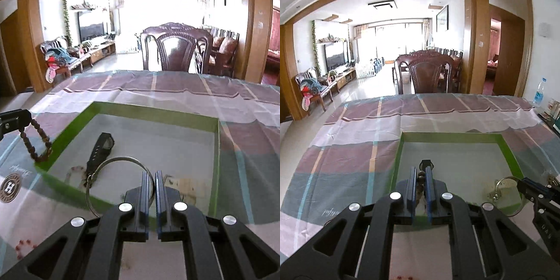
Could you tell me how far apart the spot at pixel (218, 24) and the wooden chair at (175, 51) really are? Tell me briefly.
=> Just about 139.7 inches.
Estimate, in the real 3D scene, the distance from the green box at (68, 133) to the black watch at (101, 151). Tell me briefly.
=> About 3.1 inches, straight-line.
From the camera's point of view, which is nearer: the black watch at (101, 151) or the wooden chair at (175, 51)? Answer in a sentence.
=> The black watch is nearer.
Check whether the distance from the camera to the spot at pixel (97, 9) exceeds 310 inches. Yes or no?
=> No
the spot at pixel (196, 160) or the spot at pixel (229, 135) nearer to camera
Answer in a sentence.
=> The spot at pixel (196, 160) sits closer.
